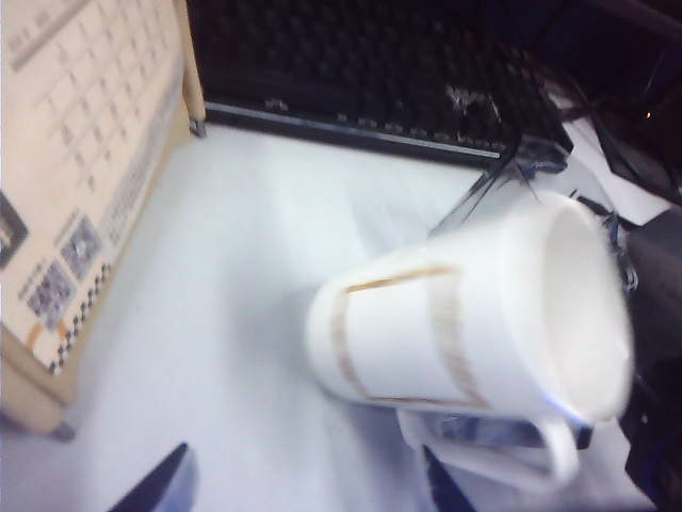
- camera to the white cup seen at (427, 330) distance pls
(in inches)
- It's roughly 6.3 inches from the lens.
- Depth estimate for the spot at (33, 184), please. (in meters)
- It's 0.147 meters away.
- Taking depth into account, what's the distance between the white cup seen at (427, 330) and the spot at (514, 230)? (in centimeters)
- approx 4.2 centimeters
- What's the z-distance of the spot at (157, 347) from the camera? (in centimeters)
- Roughly 22.0 centimeters.
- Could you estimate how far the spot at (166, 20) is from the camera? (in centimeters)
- Maybe 22.0 centimeters.
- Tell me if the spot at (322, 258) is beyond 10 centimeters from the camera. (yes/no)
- Yes
